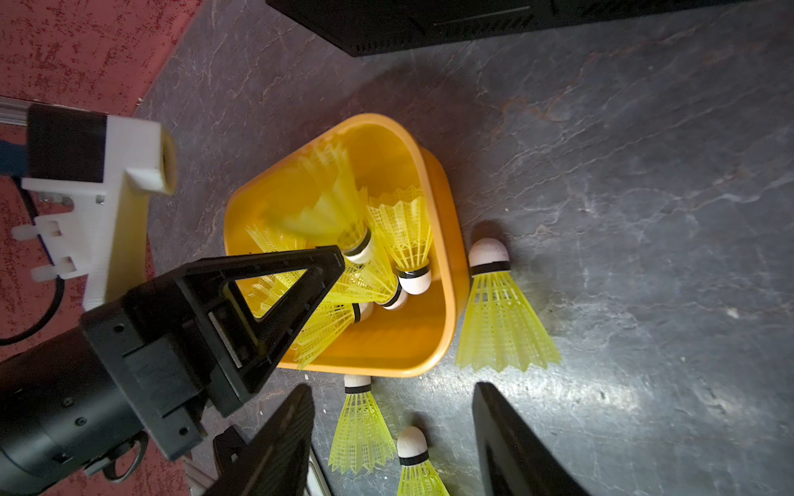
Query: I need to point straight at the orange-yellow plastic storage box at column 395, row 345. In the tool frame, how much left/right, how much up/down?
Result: 0.2 cm to the right, 7.4 cm down
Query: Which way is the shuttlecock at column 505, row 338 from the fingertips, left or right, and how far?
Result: 6.5 cm to the right
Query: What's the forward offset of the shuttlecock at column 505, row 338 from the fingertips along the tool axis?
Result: 6.0 cm
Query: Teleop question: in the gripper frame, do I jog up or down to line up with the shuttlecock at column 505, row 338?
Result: down
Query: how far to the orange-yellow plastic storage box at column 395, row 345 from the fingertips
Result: 12.2 cm
